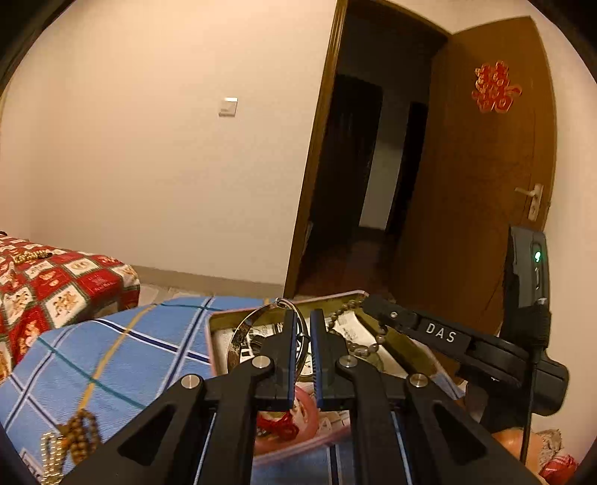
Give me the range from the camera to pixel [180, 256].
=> 48.1 in
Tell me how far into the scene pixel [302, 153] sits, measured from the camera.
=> 42.6 in
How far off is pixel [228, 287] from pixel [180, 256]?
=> 13.9 in
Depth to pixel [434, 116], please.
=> 44.9 in
